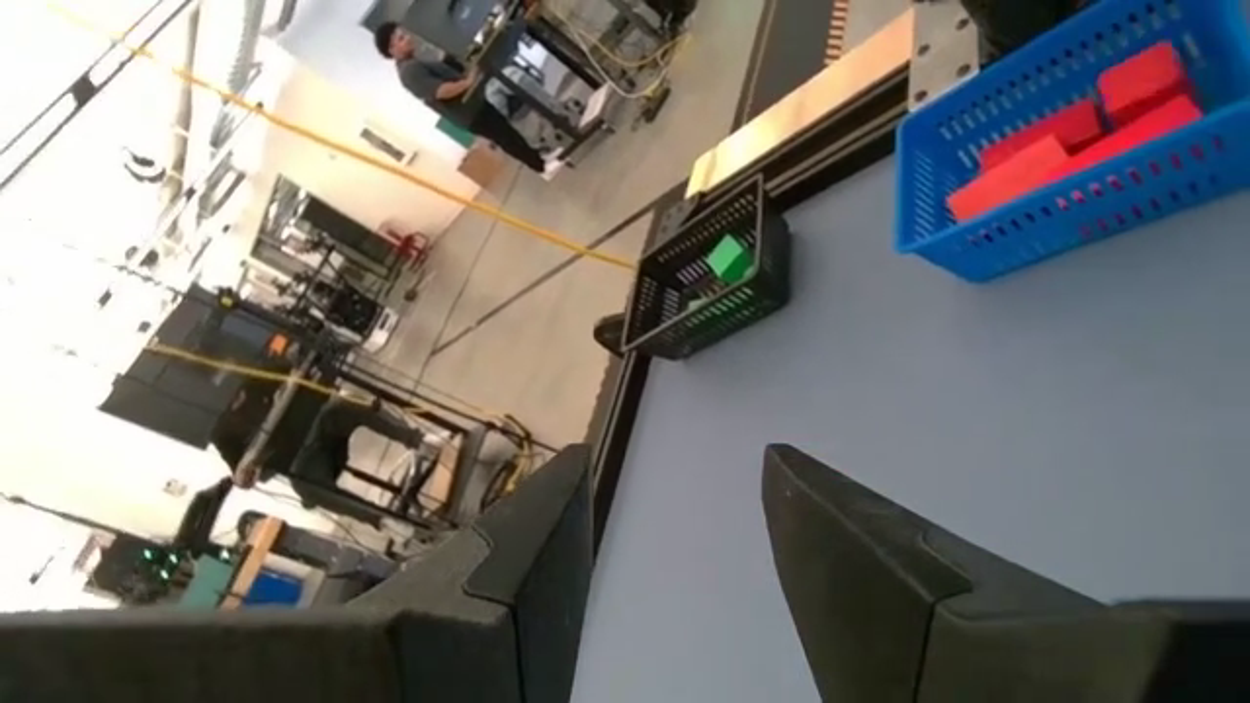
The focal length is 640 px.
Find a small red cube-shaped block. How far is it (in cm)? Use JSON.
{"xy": [1139, 84], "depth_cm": 29.9}
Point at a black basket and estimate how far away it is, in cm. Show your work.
Position in the image: (670, 329)
Endpoints: (626, 323), (787, 231)
Apparent size = sqrt((787 - 626)^2 + (323 - 231)^2) = 185 px
Real size ≈ 16.1 cm
Distance from the camera = focal length * real size / apparent size = 640 * 16.1 / 185 = 55.7 cm
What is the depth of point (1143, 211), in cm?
28.8
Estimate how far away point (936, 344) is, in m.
0.359
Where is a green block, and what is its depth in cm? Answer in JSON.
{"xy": [727, 260], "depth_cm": 51.8}
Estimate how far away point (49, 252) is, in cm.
348.8
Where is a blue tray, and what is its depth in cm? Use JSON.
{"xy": [1182, 168], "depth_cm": 26.4}
